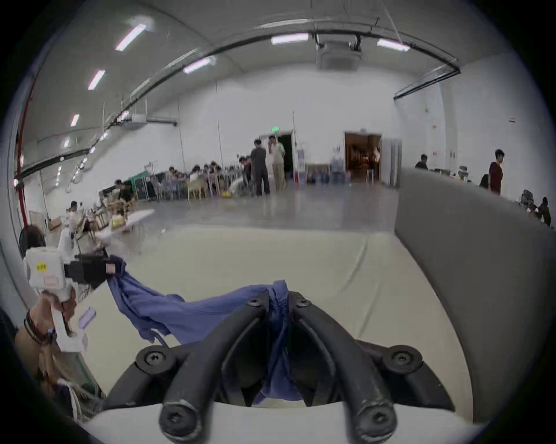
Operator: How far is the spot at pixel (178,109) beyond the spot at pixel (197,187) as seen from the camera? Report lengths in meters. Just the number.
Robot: 1.44
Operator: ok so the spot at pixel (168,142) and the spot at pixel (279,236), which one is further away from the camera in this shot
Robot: spot at pixel (168,142)
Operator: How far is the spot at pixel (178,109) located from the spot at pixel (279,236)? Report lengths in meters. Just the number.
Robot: 9.72
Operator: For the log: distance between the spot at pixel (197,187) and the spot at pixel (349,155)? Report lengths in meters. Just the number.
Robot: 6.16
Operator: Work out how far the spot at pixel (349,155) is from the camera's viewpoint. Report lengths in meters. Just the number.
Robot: 6.28
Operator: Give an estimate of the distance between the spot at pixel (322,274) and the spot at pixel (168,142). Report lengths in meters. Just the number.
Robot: 10.35
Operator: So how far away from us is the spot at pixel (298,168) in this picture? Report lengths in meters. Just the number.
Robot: 6.46
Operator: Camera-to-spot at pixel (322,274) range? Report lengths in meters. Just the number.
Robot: 0.79
